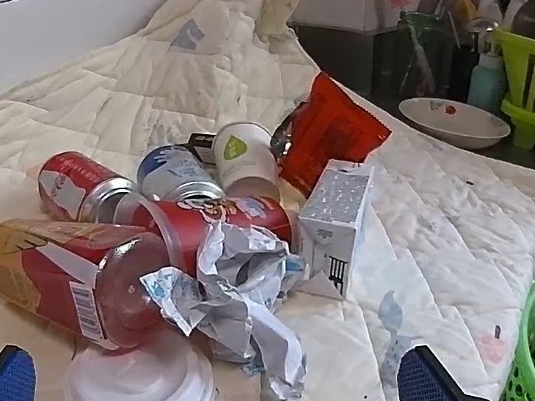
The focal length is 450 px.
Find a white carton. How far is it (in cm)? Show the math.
Location: (332, 214)
Edges: (298, 219), (361, 234)
Size in the image = sqrt((361 - 298)^2 + (234 - 219)^2) = 65 px
Physical size: about 4.4 cm
Distance from the camera = focal length * physical size / size in the image = 450 * 4.4 / 65 = 30.5 cm
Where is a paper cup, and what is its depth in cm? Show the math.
Location: (247, 168)
Edges: (216, 166), (274, 158)
Size in the image = sqrt((274 - 216)^2 + (166 - 158)^2) = 59 px
Physical size: about 5.4 cm
Distance from the camera = focal length * physical size / size in the image = 450 * 5.4 / 59 = 41.2 cm
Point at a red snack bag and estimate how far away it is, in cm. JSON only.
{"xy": [332, 127], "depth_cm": 37.6}
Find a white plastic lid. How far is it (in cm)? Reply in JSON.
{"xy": [141, 399], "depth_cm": 23.8}
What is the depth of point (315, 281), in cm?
32.5
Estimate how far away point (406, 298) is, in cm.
32.2
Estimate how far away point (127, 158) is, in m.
0.52
